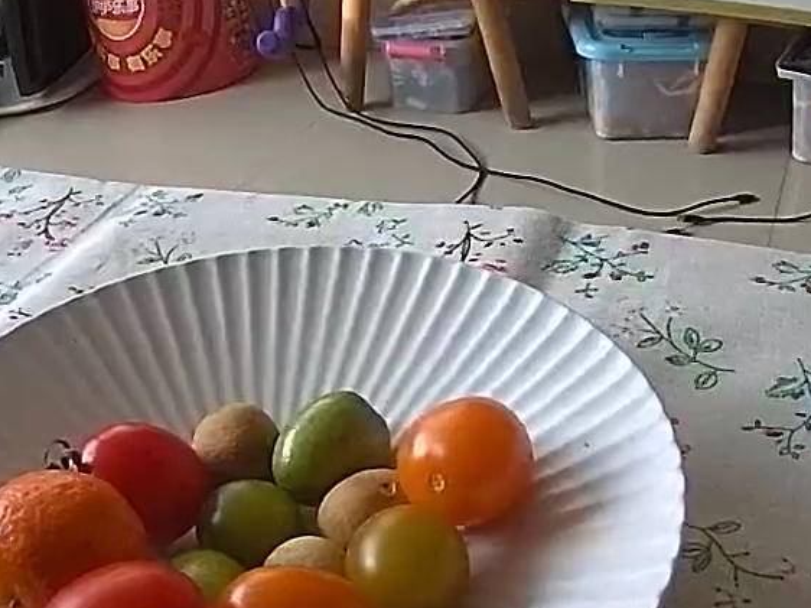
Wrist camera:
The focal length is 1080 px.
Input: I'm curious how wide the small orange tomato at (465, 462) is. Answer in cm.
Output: about 3.2 centimeters
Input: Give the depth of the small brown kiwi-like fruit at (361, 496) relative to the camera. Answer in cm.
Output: about 26.4 centimeters
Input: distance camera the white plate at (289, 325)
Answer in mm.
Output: about 330 millimeters
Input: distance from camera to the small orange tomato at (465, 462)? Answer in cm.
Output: about 24.9 centimeters
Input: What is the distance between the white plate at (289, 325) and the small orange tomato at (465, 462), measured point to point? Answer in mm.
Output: about 101 millimeters
